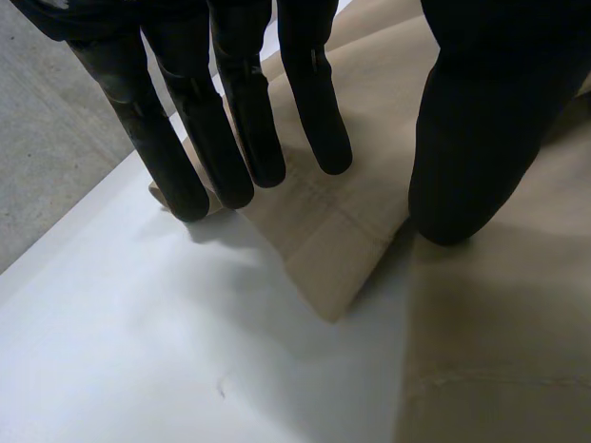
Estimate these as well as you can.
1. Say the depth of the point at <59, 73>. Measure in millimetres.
532 millimetres
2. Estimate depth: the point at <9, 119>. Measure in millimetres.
500 millimetres
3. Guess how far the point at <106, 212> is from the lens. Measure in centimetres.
40.4 centimetres
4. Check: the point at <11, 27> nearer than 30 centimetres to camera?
No
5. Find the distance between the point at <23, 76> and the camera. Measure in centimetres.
50.6 centimetres
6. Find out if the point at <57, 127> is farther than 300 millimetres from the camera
Yes
